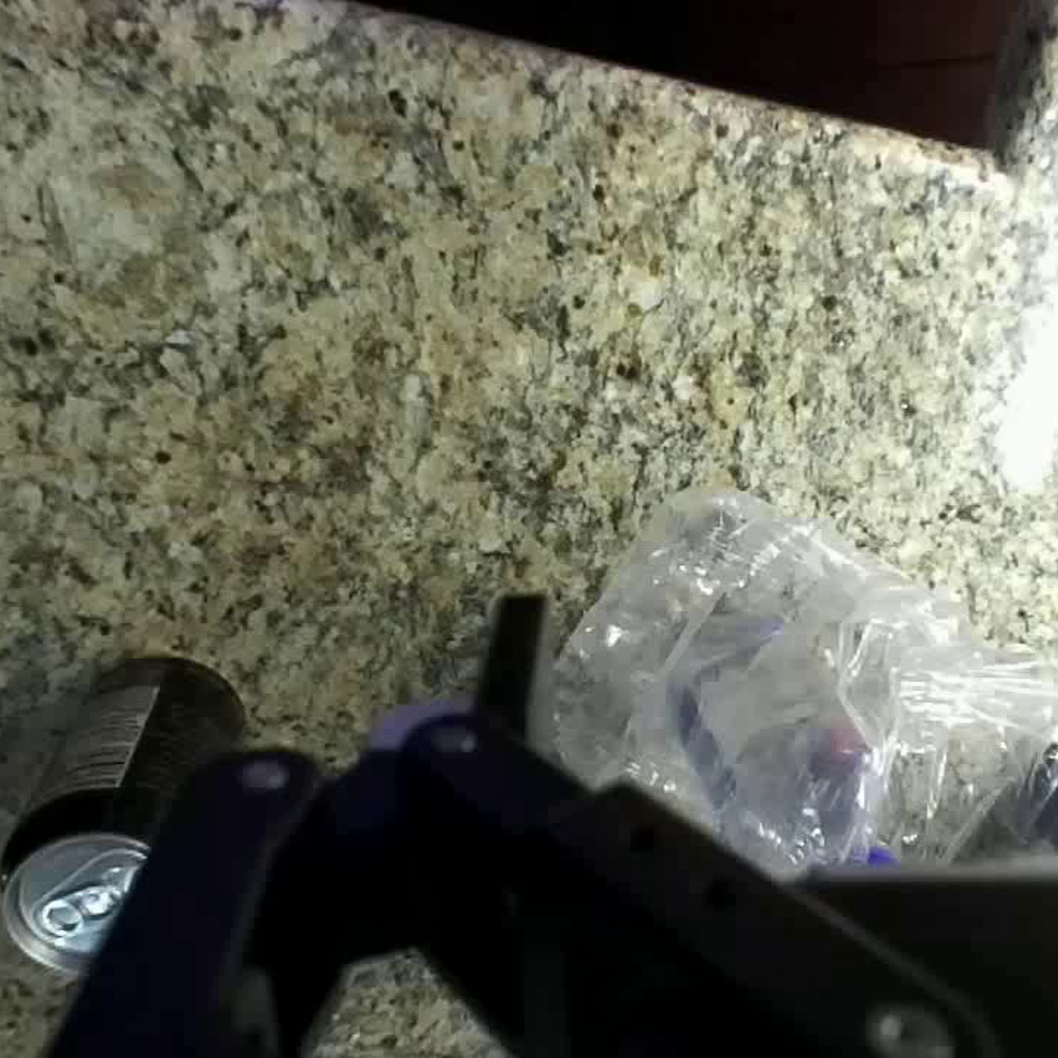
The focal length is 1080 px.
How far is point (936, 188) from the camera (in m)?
0.453
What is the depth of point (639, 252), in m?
0.434
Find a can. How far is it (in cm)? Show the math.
Position in the image: (162, 717)
Edges: (13, 938), (200, 665)
Span in pixels = sqrt((200 - 13)^2 + (938 - 665)^2) = 331 px
True span: about 12.4 cm
Depth = focal length * true span / span in pixels = 1080 * 12.4 / 331 = 40.5 cm
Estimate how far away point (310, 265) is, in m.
0.408
